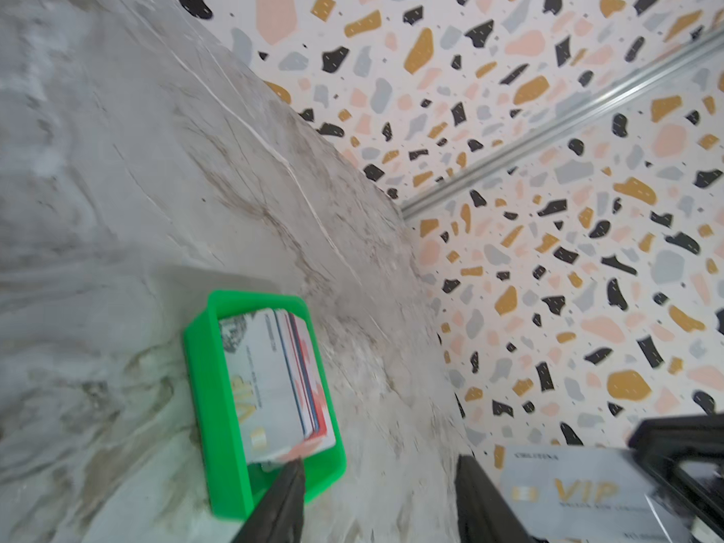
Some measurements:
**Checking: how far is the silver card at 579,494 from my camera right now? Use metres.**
0.142m

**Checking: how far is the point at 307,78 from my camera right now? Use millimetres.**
500mm

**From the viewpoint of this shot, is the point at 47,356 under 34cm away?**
yes

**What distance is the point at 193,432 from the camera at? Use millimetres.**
212mm

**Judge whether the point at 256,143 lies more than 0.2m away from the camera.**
yes

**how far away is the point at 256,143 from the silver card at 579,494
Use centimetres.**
39.5cm

